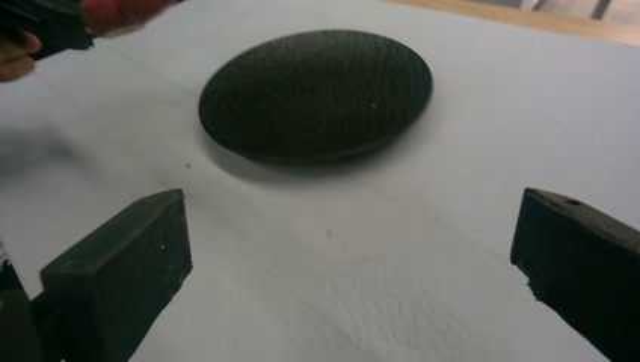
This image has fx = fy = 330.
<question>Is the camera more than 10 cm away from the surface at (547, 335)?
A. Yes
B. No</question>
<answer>A. Yes</answer>
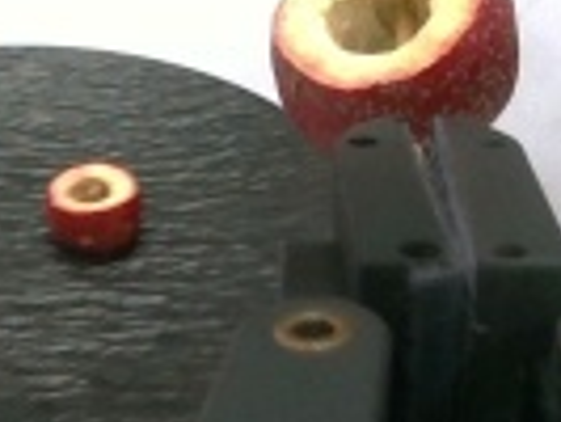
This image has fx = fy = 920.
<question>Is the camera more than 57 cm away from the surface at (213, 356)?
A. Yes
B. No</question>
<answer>B. No</answer>
